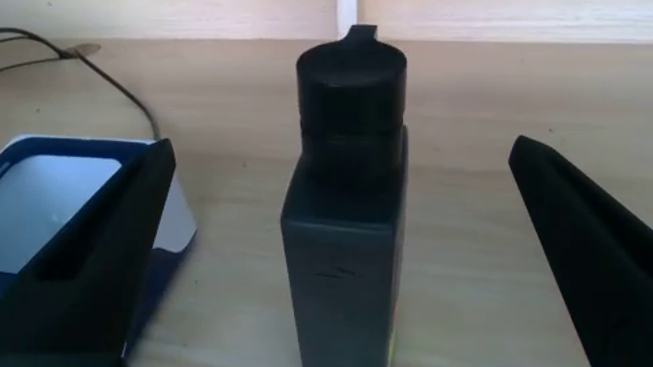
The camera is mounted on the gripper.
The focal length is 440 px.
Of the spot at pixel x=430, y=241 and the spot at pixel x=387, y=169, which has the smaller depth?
The spot at pixel x=387, y=169

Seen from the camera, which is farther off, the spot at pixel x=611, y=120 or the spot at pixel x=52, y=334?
The spot at pixel x=611, y=120

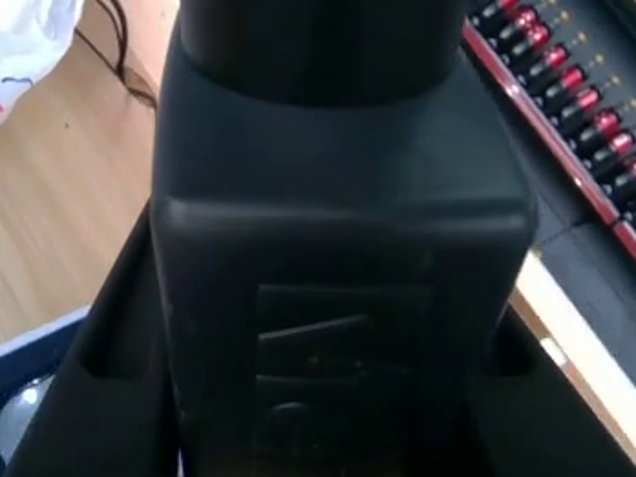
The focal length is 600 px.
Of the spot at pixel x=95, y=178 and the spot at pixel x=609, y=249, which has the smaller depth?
The spot at pixel x=95, y=178

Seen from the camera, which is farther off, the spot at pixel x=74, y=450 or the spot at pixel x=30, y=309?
The spot at pixel x=30, y=309

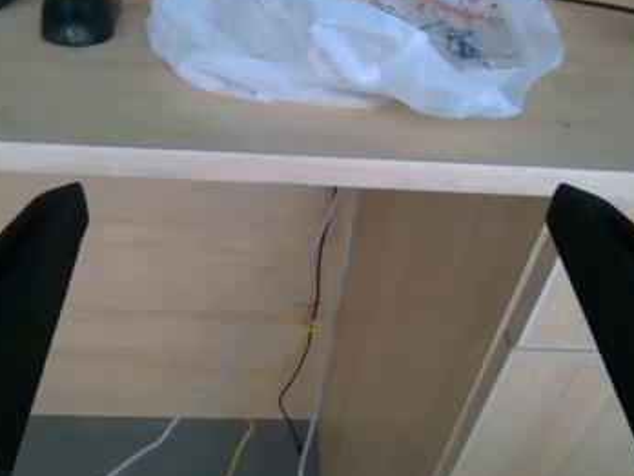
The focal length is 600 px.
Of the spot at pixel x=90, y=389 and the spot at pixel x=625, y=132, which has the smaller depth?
The spot at pixel x=625, y=132

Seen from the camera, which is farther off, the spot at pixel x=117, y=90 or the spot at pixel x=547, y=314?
The spot at pixel x=547, y=314

